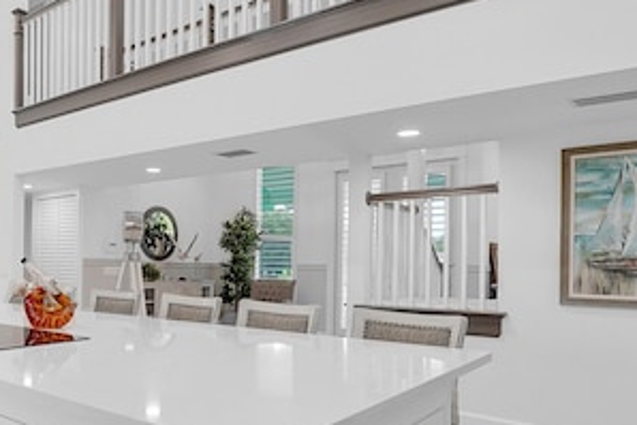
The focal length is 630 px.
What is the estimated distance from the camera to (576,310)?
4.17m

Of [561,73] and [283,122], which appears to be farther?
[283,122]

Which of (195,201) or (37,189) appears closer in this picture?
(37,189)

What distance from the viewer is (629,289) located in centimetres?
402

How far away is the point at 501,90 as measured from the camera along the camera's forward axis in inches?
119

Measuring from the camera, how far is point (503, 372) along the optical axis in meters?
4.34

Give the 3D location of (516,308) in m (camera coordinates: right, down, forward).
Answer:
(1.22, 0.64, 4.37)

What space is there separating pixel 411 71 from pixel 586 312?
1936 millimetres

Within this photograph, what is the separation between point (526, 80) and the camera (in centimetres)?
295

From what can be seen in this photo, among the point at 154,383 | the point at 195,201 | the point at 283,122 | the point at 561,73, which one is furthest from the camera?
the point at 195,201

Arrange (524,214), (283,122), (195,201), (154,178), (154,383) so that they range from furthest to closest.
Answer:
(195,201) > (154,178) > (524,214) > (283,122) > (154,383)

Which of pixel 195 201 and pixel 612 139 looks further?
pixel 195 201

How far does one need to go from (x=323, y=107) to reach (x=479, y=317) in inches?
74.0

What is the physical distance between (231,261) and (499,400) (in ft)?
18.7

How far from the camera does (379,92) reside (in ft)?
10.9

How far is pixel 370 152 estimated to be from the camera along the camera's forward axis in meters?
4.55

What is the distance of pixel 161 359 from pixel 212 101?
253 centimetres

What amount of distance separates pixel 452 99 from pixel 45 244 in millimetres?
5659

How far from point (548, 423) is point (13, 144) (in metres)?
4.63

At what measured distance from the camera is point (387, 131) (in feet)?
12.5

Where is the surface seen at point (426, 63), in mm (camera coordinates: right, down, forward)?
(465, -689, 3192)

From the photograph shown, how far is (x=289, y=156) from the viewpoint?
472 centimetres

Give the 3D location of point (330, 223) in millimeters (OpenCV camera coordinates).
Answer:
(99, 181, 9539)
